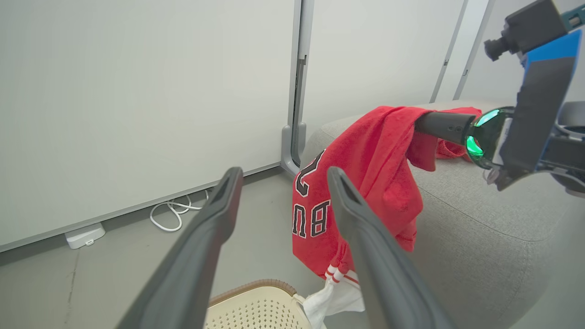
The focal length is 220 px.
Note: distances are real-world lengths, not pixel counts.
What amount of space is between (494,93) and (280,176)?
1246 mm

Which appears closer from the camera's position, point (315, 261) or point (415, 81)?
point (315, 261)

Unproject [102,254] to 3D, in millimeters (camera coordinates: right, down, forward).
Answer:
(-546, 280, 615)

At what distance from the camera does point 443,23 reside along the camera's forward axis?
1.18 meters

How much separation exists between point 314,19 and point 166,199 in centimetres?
79.3

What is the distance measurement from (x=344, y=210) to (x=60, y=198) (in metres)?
0.81

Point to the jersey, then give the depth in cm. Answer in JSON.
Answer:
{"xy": [365, 182], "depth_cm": 21.6}

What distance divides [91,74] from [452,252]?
2.672 ft

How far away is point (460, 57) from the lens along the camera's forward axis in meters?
1.29

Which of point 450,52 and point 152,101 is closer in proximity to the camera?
point 152,101

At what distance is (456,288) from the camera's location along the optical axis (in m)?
0.35

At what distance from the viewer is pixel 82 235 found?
633 millimetres

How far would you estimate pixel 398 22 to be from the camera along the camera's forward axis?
98.0 centimetres

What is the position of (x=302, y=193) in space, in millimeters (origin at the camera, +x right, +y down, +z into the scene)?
(14, 49, 307)

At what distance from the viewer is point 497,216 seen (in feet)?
1.10

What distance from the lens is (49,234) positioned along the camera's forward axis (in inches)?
22.82

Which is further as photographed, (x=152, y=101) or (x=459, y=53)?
(x=459, y=53)

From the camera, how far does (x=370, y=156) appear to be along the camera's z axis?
0.732ft
